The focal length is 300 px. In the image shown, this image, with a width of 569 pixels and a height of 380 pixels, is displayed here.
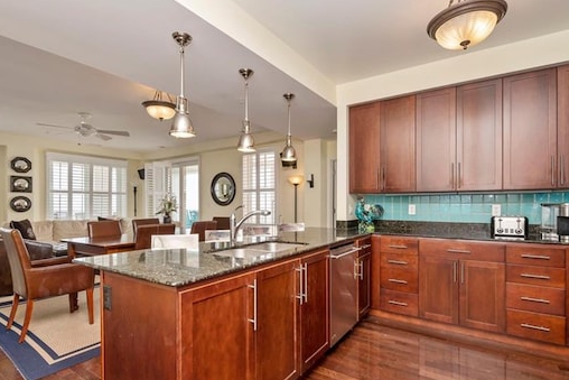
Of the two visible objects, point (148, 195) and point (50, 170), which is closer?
point (50, 170)

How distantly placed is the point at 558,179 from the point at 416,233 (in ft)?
4.12

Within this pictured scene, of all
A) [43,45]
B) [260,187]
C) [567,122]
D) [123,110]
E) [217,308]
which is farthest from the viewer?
[260,187]

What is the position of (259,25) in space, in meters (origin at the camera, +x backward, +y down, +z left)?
(-2.43, -1.28, 0.20)

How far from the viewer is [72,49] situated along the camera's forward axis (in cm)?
227

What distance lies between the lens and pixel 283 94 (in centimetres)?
325

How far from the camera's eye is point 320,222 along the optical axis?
551 cm

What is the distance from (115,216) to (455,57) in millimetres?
7982

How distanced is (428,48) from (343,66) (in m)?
0.80

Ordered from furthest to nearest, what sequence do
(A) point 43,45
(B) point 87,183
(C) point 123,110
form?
(B) point 87,183 > (C) point 123,110 > (A) point 43,45

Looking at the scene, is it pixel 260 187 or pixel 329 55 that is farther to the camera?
pixel 260 187

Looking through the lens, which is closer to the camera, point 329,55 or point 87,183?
point 329,55

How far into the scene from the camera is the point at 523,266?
251 centimetres

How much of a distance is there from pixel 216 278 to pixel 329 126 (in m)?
3.66

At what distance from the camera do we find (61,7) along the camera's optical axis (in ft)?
5.87

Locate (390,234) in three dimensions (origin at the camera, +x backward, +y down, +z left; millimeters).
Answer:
(-3144, 473, -1102)

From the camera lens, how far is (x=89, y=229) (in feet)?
13.6

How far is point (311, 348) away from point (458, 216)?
230 cm

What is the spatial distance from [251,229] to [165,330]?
2092 millimetres

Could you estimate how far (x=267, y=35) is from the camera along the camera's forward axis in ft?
8.24

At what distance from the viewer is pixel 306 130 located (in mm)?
4880

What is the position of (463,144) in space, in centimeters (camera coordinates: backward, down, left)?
(-308, -45, -179)

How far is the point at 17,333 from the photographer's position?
9.12 feet
